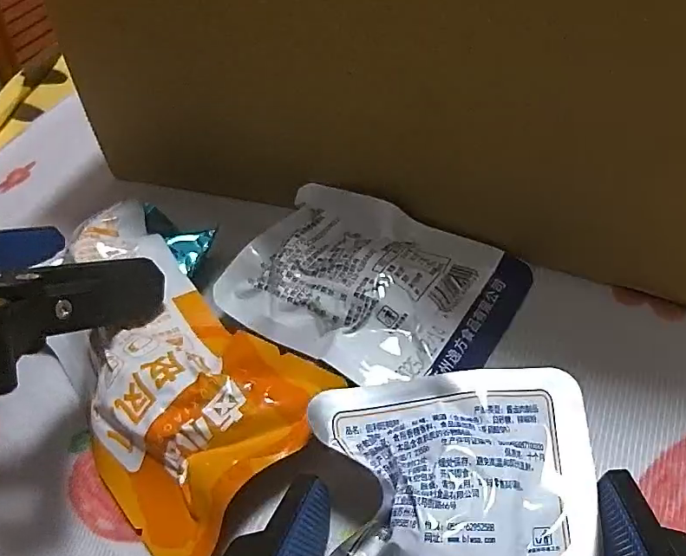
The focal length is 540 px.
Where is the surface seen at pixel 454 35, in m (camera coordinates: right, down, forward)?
(0.025, -0.062, 0.124)

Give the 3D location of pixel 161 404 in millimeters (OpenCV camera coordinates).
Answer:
(-48, 31, 130)

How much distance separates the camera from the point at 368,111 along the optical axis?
0.514 ft

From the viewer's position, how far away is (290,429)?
0.409ft

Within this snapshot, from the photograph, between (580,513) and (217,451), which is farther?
(217,451)

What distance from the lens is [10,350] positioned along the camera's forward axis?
0.326 feet

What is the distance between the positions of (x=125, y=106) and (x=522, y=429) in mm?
209

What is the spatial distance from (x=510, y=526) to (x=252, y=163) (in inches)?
6.20

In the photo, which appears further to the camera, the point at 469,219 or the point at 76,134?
the point at 76,134

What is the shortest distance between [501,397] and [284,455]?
0.052m

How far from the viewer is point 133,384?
134 mm

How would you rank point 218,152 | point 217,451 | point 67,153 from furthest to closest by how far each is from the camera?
point 67,153 > point 218,152 > point 217,451

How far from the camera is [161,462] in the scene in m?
0.128

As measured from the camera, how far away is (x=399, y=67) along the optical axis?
140 mm

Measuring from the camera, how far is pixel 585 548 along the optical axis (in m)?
0.093

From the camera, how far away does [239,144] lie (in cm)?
19.8

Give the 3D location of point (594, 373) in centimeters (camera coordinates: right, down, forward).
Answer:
(6.8, 2.6, 13.2)

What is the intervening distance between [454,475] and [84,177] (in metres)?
0.269

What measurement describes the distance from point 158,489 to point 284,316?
0.060m

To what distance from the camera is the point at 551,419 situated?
0.113 metres

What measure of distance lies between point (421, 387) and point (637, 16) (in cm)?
10.0

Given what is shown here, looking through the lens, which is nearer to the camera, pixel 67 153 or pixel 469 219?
pixel 469 219

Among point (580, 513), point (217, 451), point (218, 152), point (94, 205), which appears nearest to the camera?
point (580, 513)
